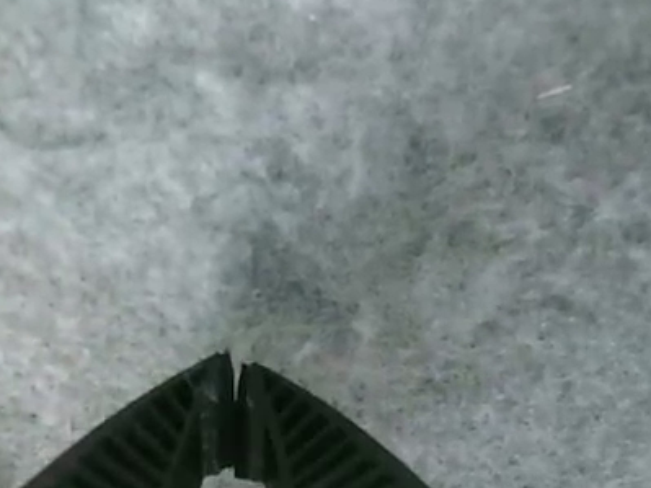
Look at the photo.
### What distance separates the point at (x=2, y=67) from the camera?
About 11.0cm.

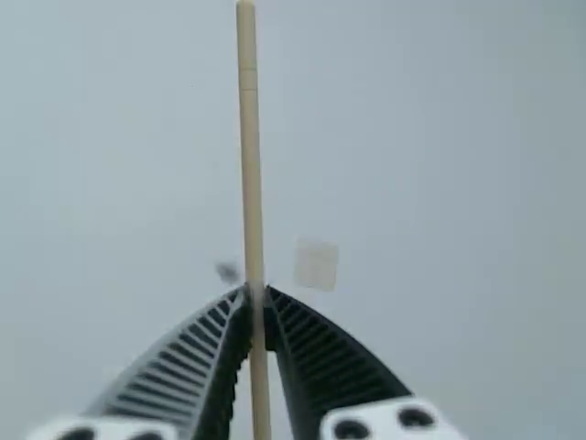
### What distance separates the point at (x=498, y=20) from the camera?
About 56.4cm.

